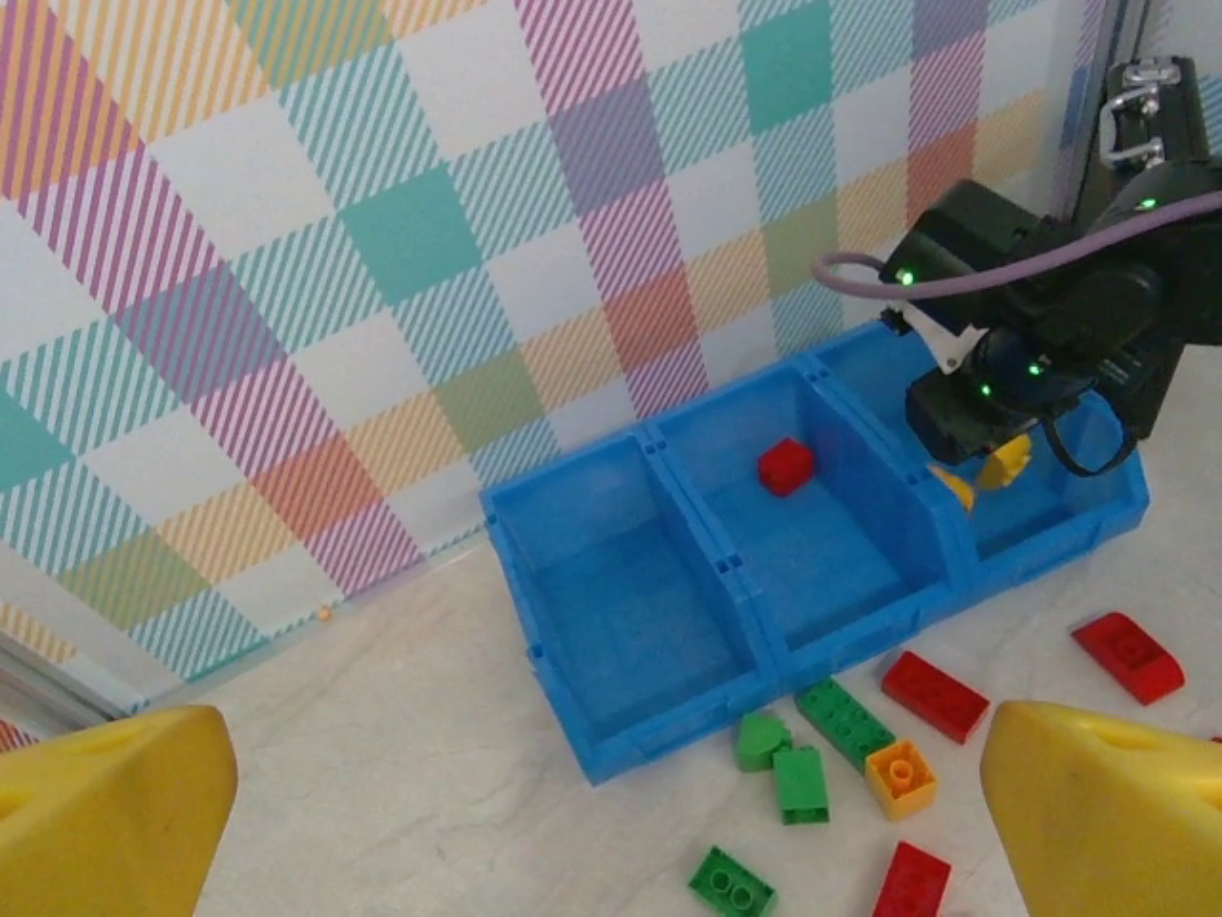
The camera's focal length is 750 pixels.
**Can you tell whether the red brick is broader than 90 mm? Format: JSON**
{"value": false}

